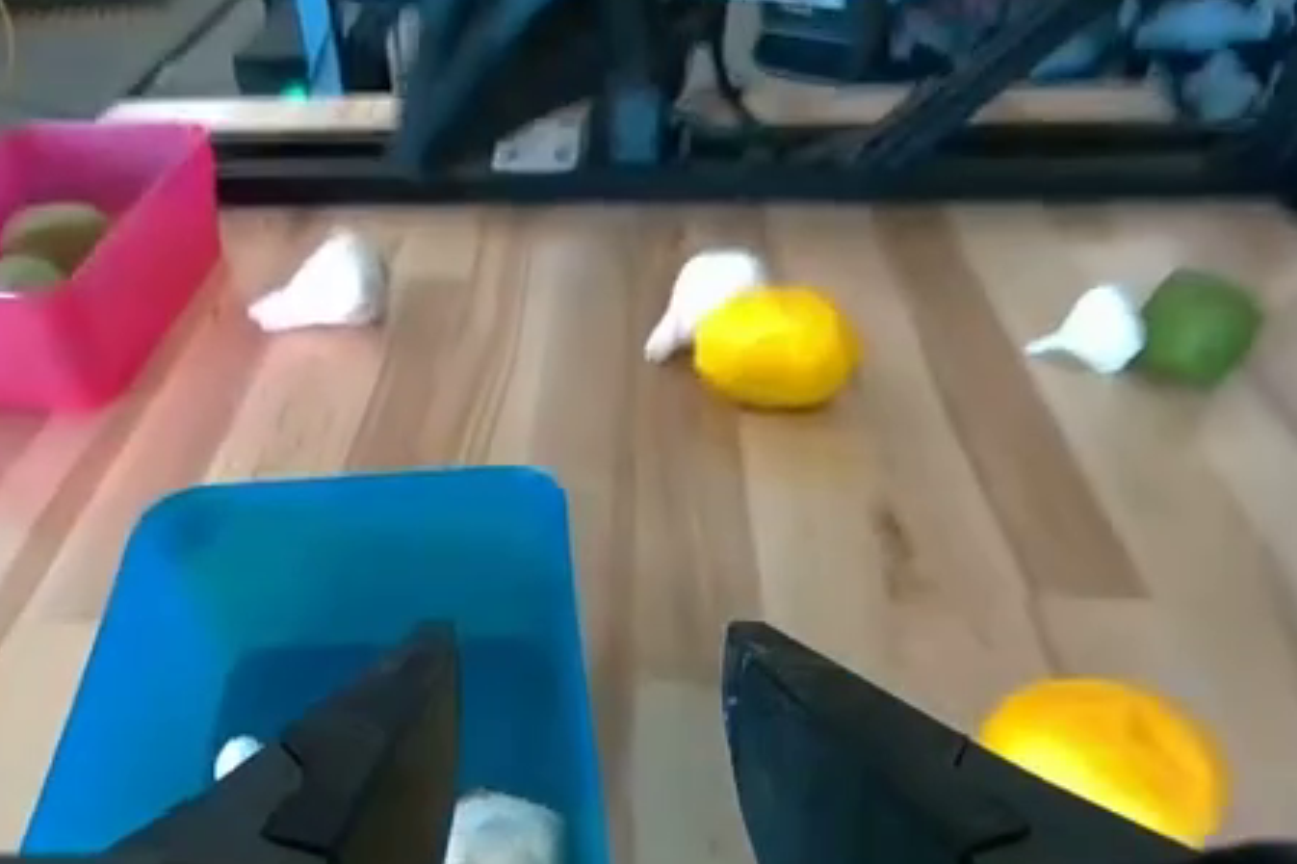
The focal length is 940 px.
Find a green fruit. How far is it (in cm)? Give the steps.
Position in the image: (1200, 313)
Edges: (1182, 383), (1213, 275)
Size in pixels = sqrt((1213 - 1182)**2 + (383 - 275)**2) = 112 px
Real size ~ 4.7 cm
Distance = focal length * real size / size in pixels = 940 * 4.7 / 112 = 39.4 cm
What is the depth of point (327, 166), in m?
0.578
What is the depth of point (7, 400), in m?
0.422
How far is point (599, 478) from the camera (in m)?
0.377
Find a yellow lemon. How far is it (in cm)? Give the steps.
Position in the image: (778, 342)
Edges: (694, 348), (859, 348)
Size in pixels = 859 - 694 = 165 px
Real size ~ 6.7 cm
Distance = focal length * real size / size in pixels = 940 * 6.7 / 165 = 38.2 cm
